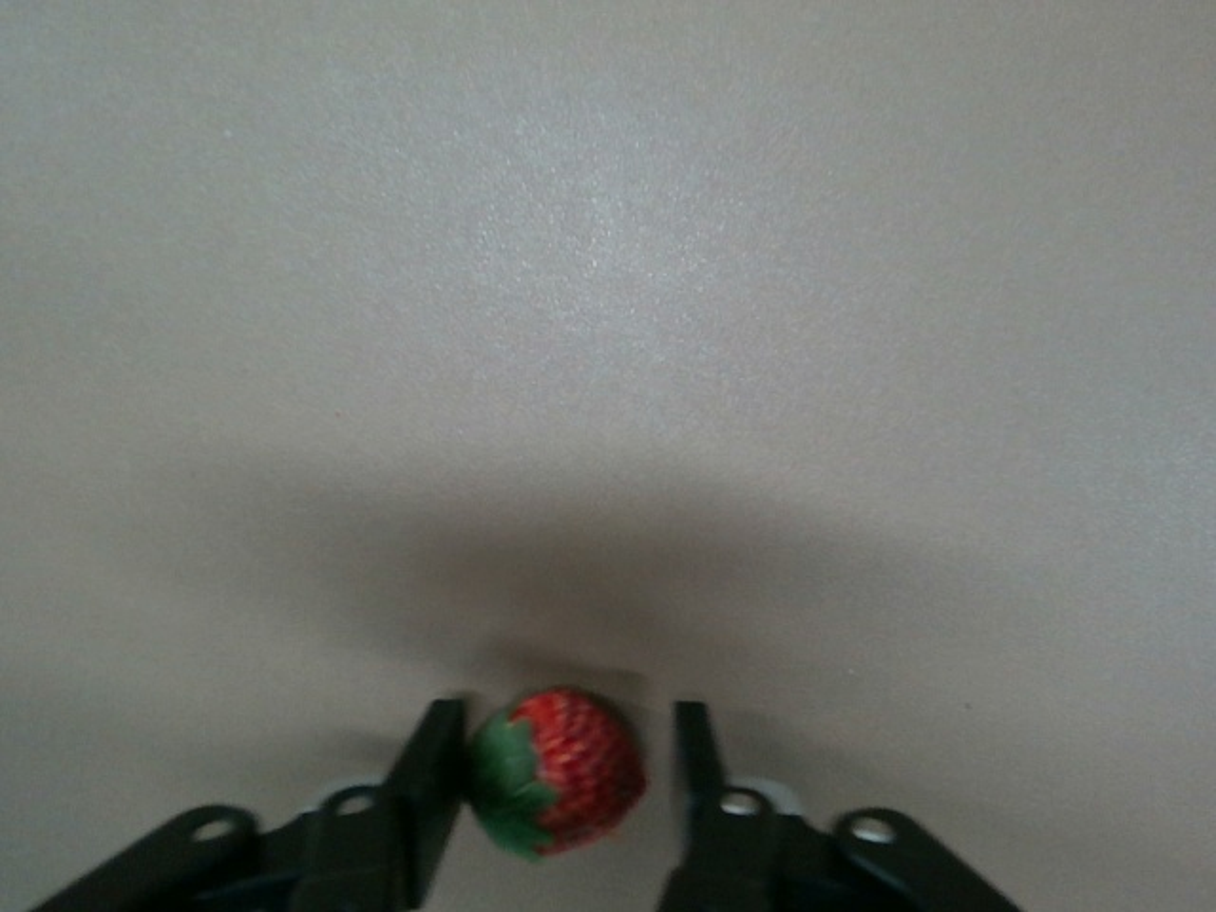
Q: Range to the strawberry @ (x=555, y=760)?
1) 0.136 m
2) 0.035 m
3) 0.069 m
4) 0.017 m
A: 1
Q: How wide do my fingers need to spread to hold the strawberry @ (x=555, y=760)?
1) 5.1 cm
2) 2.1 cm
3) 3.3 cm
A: 3
